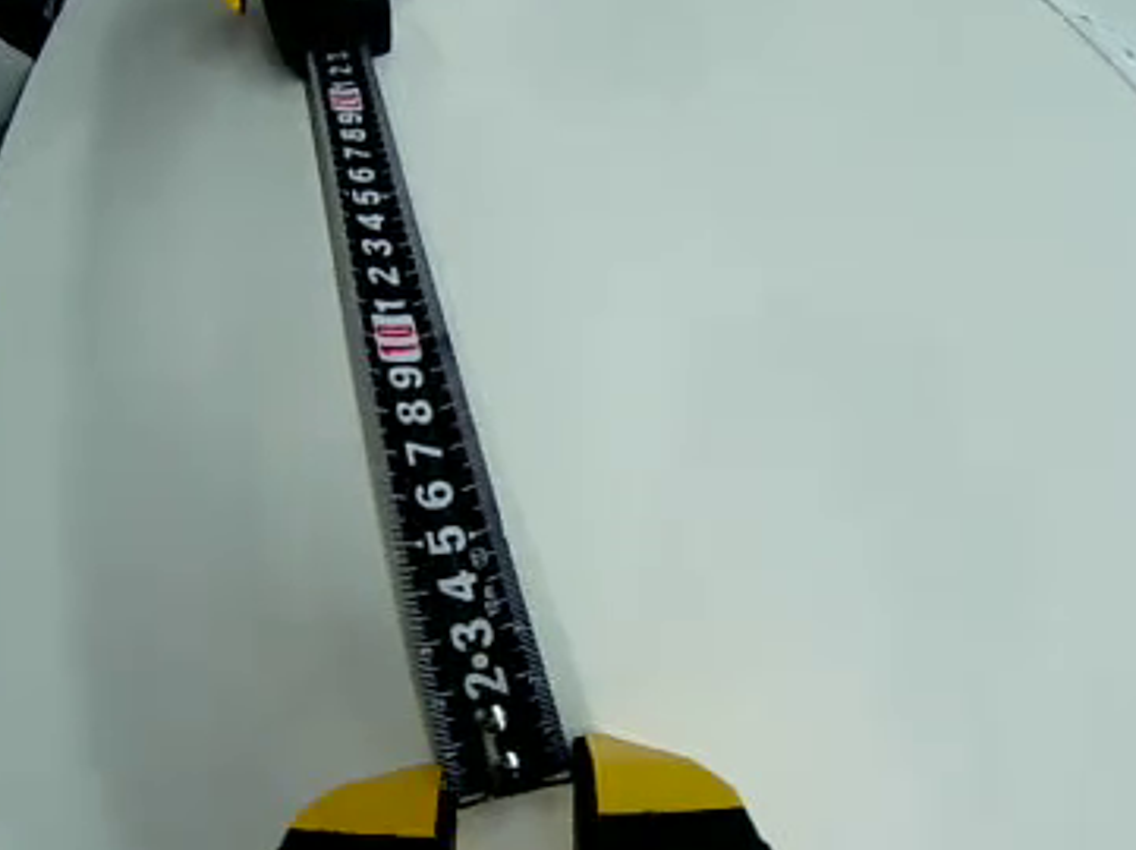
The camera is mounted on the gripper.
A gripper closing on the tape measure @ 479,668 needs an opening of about 2.4 cm.
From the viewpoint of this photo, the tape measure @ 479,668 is 11.7 cm away.
